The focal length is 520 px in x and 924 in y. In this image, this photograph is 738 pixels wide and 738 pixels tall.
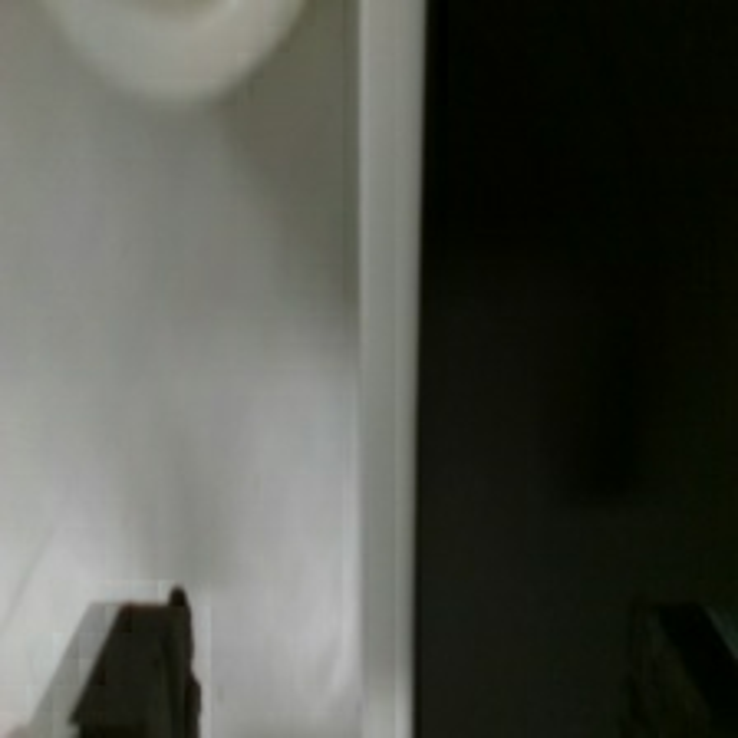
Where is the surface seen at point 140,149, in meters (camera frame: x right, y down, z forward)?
(-0.045, -0.023, 0.101)

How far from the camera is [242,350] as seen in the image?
0.11 m

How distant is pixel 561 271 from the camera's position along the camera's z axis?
0.11 meters

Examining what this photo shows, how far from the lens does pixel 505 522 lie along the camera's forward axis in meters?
0.12

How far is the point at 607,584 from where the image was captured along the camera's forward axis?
0.12 meters

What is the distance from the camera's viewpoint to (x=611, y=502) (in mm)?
117

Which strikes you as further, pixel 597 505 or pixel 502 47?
pixel 597 505

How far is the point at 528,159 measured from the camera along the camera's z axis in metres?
0.10

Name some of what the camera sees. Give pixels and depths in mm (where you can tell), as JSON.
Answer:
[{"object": "white panel", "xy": [199, 364], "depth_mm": 111}, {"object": "round socket", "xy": [149, 34]}]

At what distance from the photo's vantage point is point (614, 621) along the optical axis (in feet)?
0.41

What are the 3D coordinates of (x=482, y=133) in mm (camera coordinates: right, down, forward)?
(21, -25, 100)

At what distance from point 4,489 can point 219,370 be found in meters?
0.05

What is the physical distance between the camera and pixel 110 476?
11.6 cm

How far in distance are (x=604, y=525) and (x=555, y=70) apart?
0.06 meters
